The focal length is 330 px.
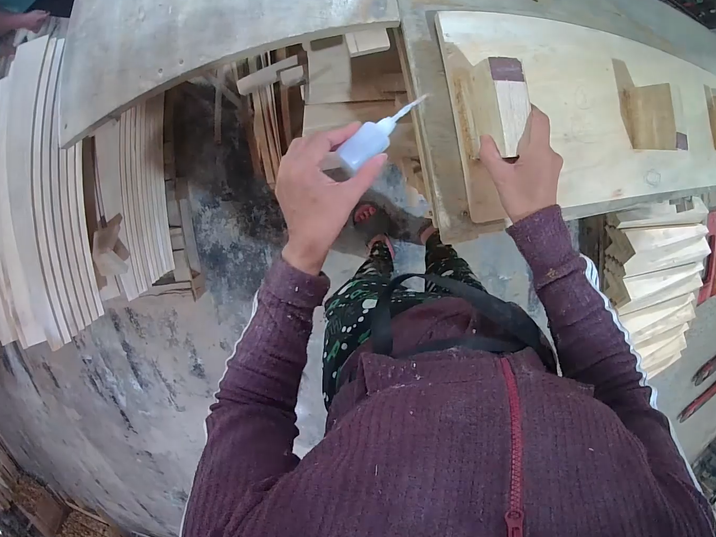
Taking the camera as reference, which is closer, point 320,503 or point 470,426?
point 320,503

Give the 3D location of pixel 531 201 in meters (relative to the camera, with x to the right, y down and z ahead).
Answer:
(0.167, -0.067, 0.279)

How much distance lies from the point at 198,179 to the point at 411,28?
1.10 meters

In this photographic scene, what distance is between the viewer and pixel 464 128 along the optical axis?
360 mm

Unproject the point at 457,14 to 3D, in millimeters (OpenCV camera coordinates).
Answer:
(114, -329, 310)

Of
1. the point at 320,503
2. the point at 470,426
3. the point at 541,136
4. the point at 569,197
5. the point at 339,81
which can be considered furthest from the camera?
the point at 339,81

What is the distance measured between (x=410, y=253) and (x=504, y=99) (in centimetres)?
99.7

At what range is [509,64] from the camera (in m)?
0.25

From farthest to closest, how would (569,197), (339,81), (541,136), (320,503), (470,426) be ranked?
(339,81) > (569,197) > (541,136) > (470,426) > (320,503)

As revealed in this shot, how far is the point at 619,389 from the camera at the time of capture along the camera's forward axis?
0.754 feet

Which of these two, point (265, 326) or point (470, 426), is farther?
point (265, 326)

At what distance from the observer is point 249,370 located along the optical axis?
30.8cm

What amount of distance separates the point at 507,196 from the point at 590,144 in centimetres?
24.0

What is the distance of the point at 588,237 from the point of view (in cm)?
121.5

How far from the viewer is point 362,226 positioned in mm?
1212

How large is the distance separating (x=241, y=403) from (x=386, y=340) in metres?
0.17

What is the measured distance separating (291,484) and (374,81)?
0.63 m

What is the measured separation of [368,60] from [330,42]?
0.09 metres

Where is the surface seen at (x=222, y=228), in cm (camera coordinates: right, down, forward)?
(-54.9, -15.9, 122.3)

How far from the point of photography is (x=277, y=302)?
0.31 metres

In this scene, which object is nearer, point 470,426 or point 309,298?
point 470,426

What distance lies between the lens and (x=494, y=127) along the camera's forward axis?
11.33 inches

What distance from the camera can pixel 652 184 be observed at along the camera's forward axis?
1.267 feet
